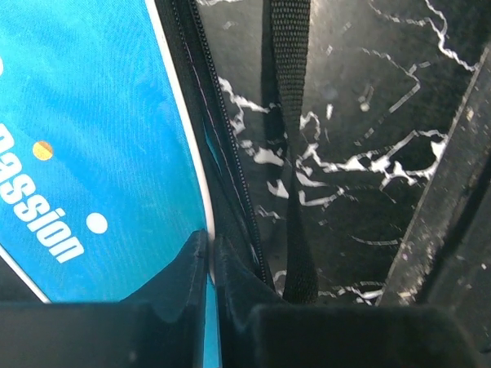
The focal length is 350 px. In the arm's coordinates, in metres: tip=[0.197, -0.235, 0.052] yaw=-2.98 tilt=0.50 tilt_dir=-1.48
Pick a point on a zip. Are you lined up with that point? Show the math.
Zip: at (246, 206)
Where the gripper would land: (209, 219)
Error right in the picture ≈ 0.019 m
Error up in the picture ≈ 0.003 m
Picture right, in the arm's axes = (cos(yaw), sin(yaw)) = (cos(-2.98), sin(-2.98)) = (-0.987, -0.161)
Picture up, in the arm's axes = (-sin(yaw), cos(yaw)) = (0.161, -0.987)
Move = error right * picture right + error up * picture up = 0.019 * (-0.987, -0.161) + 0.003 * (0.161, -0.987) = (-0.018, -0.006) m
Target = tip + move = (0.197, -0.235) + (-0.018, -0.006) = (0.179, -0.241) m
Distance to move = sqrt((-0.018)^2 + (-0.006)^2) = 0.019 m
Lined up (within 0.02 m)? 0.019 < 0.02, so yes
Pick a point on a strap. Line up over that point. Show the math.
Strap: at (297, 289)
Where the gripper would land: (209, 219)
Error right in the picture ≈ 0.051 m
Error up in the picture ≈ -0.052 m
Picture right, in the arm's axes = (cos(yaw), sin(yaw)) = (cos(-2.98), sin(-2.98)) = (-0.987, -0.161)
Picture up, in the arm's axes = (-sin(yaw), cos(yaw)) = (0.161, -0.987)
Move = error right * picture right + error up * picture up = 0.051 * (-0.987, -0.161) + (-0.052) * (0.161, -0.987) = (-0.059, 0.043) m
Target = tip + move = (0.197, -0.235) + (-0.059, 0.043) = (0.138, -0.192) m
Distance to move = sqrt((-0.059)^2 + 0.043^2) = 0.073 m
Lined up already (within 0.02 m)? 0.073 >= 0.02, so no
